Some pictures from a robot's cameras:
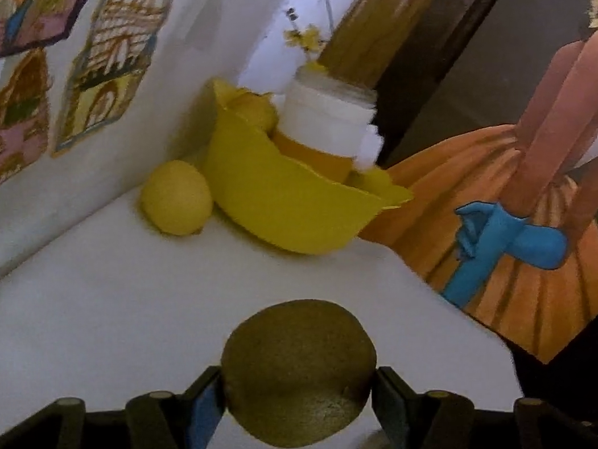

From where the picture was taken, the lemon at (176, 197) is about 295 millimetres away.
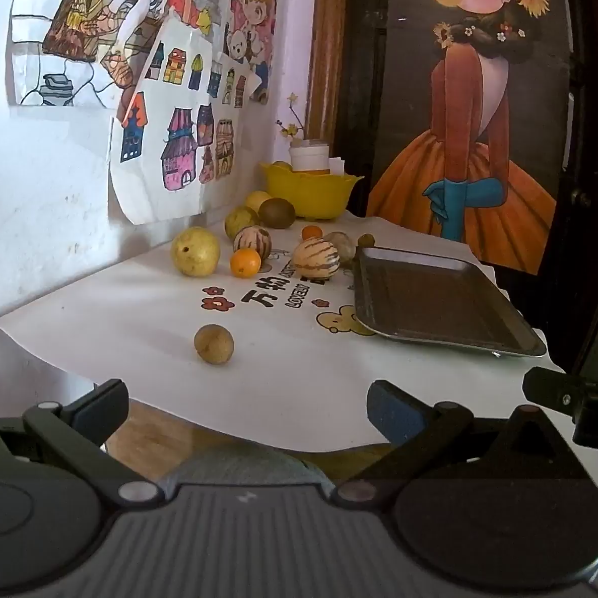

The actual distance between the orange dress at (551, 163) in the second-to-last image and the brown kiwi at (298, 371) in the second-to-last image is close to 731 millimetres.
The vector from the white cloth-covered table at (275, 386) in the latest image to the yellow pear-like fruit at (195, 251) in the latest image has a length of 181 millimetres.
